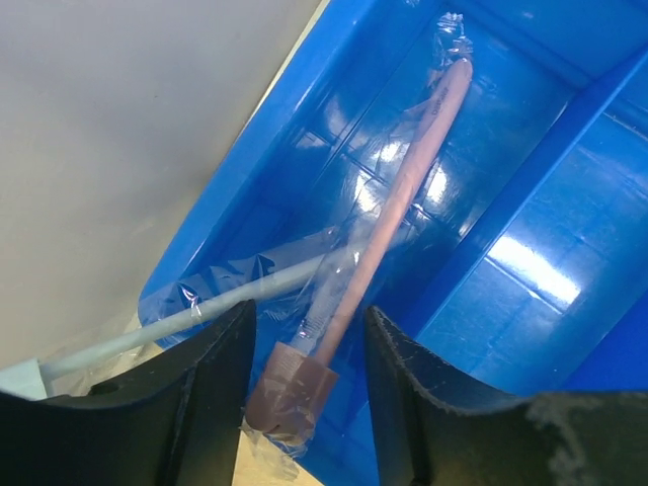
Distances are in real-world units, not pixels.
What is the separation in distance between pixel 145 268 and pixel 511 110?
238 millimetres

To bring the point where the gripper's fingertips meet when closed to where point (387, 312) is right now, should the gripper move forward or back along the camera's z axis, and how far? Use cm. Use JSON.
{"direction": "forward", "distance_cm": 6.0}

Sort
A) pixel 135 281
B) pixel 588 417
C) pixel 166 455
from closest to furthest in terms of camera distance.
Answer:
pixel 588 417, pixel 166 455, pixel 135 281

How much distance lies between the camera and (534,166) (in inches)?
6.59

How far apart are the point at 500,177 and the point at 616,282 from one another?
75 millimetres

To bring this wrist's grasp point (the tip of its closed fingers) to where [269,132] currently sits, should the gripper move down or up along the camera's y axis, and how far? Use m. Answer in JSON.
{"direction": "up", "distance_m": 0.063}

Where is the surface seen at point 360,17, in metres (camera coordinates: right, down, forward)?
(0.010, -0.074, 0.127)

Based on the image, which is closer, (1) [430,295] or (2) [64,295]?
(1) [430,295]

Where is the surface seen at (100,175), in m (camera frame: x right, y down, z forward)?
(-0.102, -0.031, 0.174)

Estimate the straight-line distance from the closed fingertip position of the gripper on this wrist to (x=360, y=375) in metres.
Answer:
0.079

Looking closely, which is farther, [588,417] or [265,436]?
[265,436]

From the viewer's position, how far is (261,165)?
139 millimetres

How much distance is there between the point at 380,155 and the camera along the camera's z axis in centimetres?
20.4

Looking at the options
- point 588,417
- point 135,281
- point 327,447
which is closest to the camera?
point 588,417

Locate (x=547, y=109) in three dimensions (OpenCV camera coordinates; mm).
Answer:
(104, -65, 187)

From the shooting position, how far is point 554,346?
194 millimetres

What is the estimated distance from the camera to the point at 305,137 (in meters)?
0.205

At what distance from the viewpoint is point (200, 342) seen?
9.9cm

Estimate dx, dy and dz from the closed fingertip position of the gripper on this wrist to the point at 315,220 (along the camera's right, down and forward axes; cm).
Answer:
(0.0, -3.8, 6.4)

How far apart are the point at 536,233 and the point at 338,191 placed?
101 millimetres

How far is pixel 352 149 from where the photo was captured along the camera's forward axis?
0.207m

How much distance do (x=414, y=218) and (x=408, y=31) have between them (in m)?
0.092

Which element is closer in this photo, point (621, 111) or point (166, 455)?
point (166, 455)

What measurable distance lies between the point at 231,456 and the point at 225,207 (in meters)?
0.078

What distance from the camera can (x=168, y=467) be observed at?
6.6cm

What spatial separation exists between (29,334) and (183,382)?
181mm

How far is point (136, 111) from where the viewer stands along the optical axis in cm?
16.8
